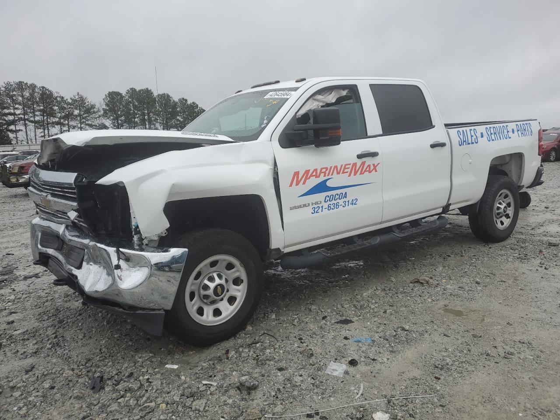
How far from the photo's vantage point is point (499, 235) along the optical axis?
5445 millimetres

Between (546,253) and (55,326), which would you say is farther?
(546,253)

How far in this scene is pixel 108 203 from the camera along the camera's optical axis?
9.41 feet

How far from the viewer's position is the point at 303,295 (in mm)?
4059

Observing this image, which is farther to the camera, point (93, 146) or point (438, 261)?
point (438, 261)

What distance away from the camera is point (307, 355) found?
2.95m

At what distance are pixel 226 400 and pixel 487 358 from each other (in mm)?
1757

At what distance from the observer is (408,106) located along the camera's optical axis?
177 inches

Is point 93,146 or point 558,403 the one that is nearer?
point 558,403

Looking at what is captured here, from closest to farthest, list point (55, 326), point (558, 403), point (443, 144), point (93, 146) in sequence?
1. point (558, 403)
2. point (93, 146)
3. point (55, 326)
4. point (443, 144)

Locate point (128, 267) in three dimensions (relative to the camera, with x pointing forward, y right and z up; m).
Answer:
(2.74, -0.99, -0.38)

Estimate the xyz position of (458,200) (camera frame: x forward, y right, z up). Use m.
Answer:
(4.86, 2.07, 0.11)

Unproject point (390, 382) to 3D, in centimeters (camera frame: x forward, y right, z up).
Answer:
(261, 69, -107)

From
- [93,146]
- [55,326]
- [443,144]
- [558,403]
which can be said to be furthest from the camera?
[443,144]

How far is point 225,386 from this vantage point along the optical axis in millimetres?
2643

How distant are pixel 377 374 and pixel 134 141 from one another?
2.23 metres

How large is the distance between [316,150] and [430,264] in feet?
7.50

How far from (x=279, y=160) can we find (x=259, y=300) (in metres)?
1.17

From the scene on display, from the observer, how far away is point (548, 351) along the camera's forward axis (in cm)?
289

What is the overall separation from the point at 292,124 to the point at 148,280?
67.8 inches

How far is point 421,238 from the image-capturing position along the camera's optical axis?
6.13 metres

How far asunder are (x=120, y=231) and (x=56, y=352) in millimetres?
1144

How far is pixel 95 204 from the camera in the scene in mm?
2867
